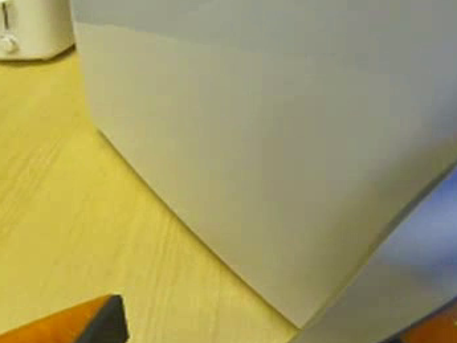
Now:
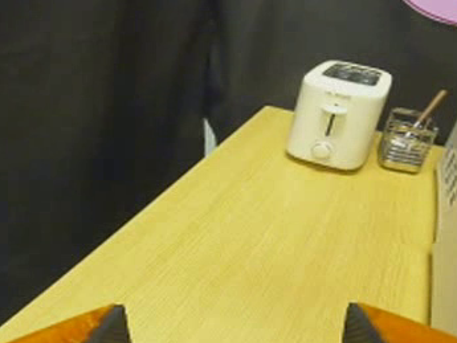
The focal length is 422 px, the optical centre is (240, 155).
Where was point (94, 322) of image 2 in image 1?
on the gripper
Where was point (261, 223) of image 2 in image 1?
out of view
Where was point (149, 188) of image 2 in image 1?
out of view
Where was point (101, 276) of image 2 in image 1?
out of view
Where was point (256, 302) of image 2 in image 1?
out of view
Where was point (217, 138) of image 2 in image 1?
out of view
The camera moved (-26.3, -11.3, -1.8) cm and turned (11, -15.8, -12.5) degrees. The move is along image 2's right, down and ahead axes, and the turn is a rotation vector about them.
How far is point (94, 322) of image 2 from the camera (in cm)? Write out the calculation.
Same point in image 1: it moves with the camera, so can't triangulate
Depth: about 12.1 cm
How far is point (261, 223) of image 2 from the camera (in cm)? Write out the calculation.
Same point in image 1: out of view, so can't triangulate
Depth: about 51.3 cm
